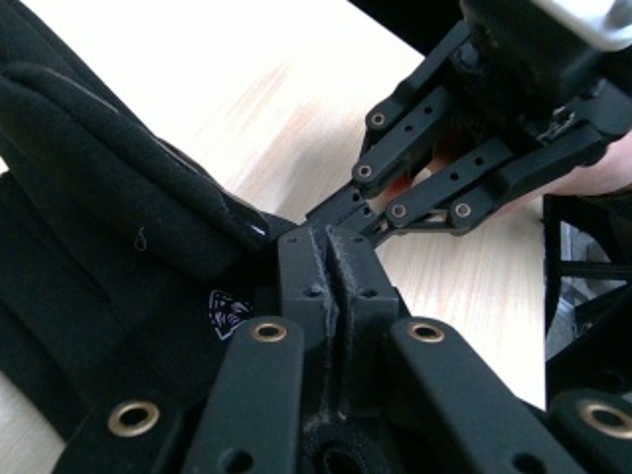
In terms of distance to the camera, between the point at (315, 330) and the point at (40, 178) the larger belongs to the point at (40, 178).
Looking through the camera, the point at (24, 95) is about three inches away.
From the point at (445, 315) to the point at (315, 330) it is six inches.
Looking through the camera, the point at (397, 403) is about three inches away.
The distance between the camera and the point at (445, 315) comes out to nine inches.
